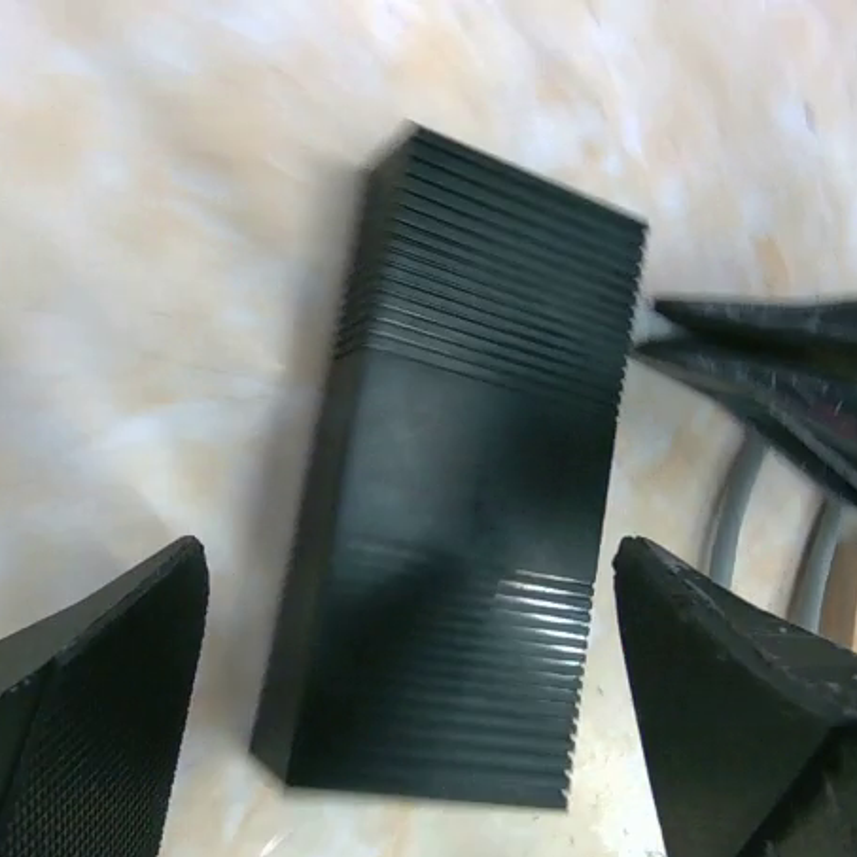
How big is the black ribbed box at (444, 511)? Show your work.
Physical span ≈ 13.8 cm
Edge pixels: (405, 794), (494, 159)
Apparent span = √((494 − 405)² + (794 − 159)²) = 641 px
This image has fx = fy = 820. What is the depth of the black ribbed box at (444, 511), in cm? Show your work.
Depth = focal length × physical span / apparent span = 820 × 13.8 / 641 = 17.7 cm
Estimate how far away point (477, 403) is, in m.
0.18
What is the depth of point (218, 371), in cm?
18.0
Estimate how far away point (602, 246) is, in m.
0.20
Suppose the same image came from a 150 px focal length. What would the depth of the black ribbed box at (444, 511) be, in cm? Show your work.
Depth = focal length × physical span / apparent span = 150 × 13.8 / 641 = 3.2 cm
